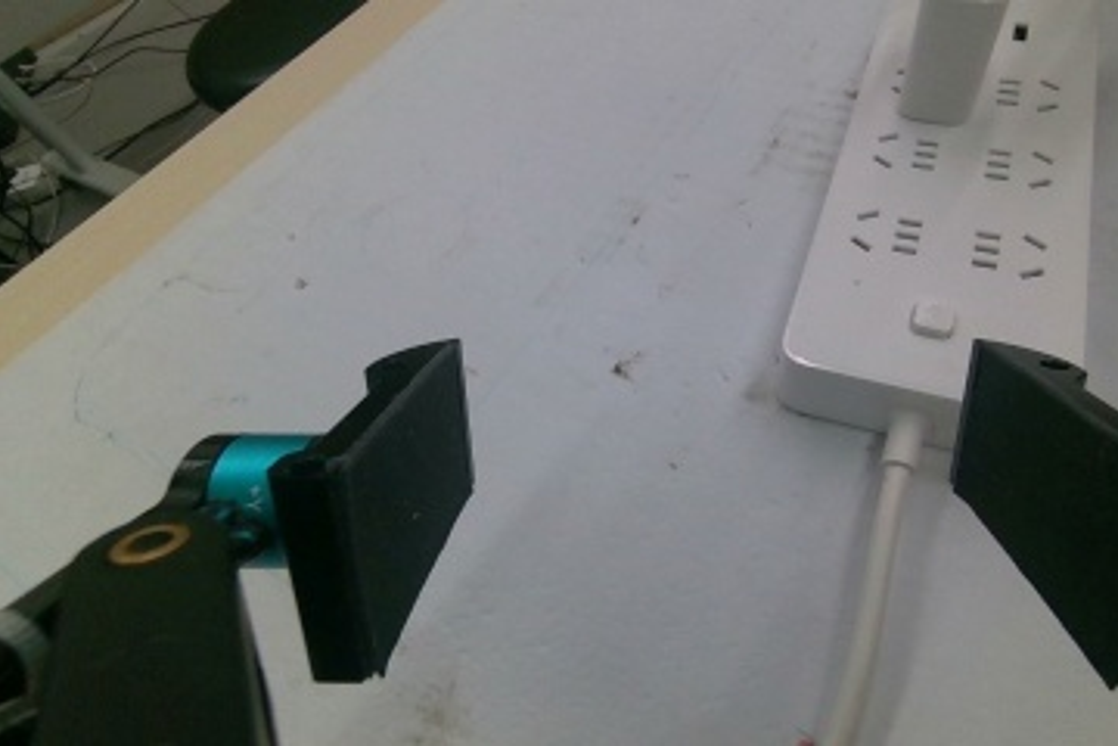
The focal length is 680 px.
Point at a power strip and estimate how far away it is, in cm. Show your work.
Position in the image: (945, 256)
Edges: (822, 215), (1089, 227)
Span in the image = √((1089 - 822)² + (227 - 215)²) = 267 px
Actual span ≈ 8.7 cm
Distance = focal length × actual span / span in the image = 680 × 8.7 / 267 = 22.2 cm
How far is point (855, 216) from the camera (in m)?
0.237
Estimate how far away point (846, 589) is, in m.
0.195
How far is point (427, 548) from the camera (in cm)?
9.3
